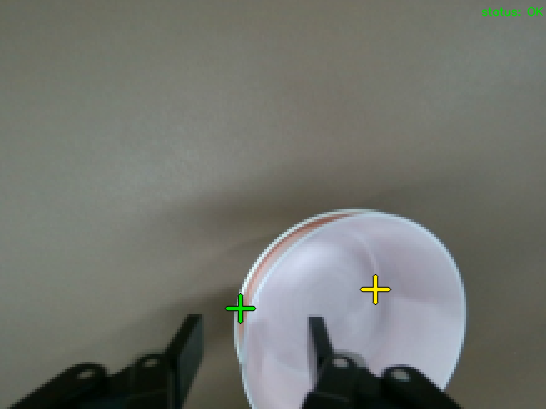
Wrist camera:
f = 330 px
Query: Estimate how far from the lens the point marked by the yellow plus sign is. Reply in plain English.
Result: The depth is 0.213 m.
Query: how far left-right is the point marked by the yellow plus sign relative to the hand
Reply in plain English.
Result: That's 0.075 m right.
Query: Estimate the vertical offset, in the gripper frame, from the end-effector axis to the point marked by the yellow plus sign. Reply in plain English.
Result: That's 0.006 m up, gripper frame.
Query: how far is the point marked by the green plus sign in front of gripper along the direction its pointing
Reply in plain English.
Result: About 0.025 m, forward only.
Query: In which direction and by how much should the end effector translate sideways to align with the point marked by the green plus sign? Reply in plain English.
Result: Roughly 0.009 m left for the point marked by the green plus sign.
